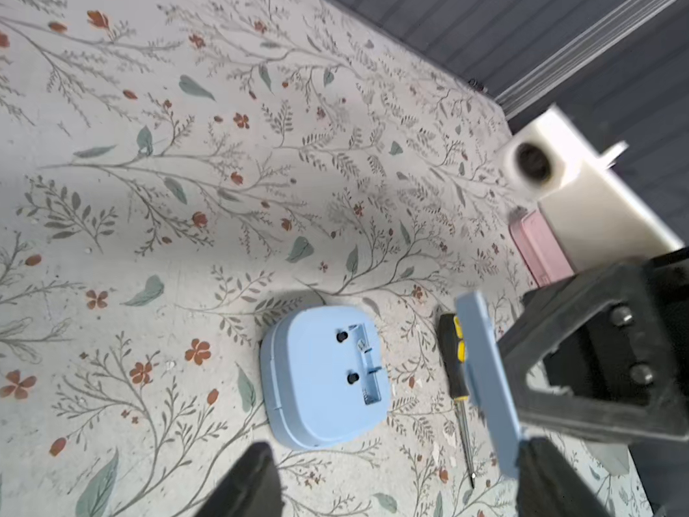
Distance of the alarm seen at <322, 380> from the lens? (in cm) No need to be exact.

32 centimeters.

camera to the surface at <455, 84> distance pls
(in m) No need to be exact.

0.74 meters.

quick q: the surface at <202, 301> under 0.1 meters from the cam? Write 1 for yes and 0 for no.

0

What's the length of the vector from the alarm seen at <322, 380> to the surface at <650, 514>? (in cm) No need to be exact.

60 centimeters.

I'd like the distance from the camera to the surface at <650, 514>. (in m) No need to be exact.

0.61 meters.

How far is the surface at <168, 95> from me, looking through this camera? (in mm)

367 millimeters.

